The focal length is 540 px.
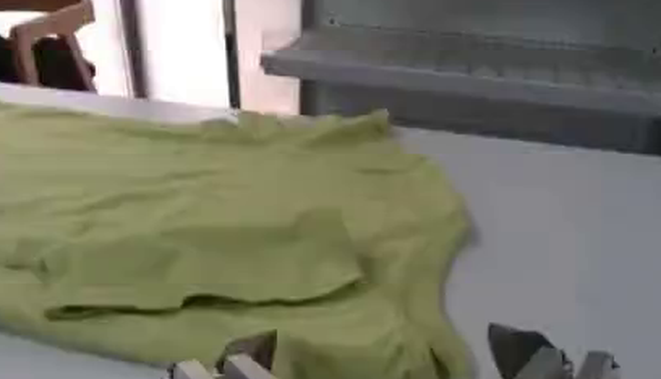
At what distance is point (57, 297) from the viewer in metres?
0.28

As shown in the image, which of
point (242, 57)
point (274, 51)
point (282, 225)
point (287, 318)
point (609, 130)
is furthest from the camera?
point (242, 57)

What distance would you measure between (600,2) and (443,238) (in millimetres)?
1144

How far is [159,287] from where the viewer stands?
293 millimetres

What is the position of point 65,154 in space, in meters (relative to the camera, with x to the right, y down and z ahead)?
(-0.217, -0.028, 0.463)

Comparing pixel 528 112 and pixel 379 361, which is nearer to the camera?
pixel 379 361

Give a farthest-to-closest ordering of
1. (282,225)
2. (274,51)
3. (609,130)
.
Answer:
(609,130)
(274,51)
(282,225)

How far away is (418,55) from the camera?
3.727 ft

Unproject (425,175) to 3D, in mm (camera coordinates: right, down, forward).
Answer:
(77, -11, 433)

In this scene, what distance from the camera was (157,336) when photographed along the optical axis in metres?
0.26

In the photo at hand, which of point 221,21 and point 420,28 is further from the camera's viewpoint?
point 221,21

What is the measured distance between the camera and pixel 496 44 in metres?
1.25

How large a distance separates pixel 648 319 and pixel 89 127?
48.8cm

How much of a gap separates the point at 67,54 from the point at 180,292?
5.082ft

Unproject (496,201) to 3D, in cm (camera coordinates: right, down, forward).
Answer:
(12.5, 0.9, 39.6)

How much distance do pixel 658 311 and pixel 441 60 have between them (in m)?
0.90

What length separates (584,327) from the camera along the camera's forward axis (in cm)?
26.4

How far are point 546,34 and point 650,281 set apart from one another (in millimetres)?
1121

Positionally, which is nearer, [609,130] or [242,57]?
[609,130]

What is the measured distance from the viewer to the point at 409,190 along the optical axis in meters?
0.41

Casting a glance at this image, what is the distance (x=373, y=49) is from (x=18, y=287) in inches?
39.23

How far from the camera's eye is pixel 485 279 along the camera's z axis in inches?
11.95

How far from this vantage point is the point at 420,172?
0.44 meters
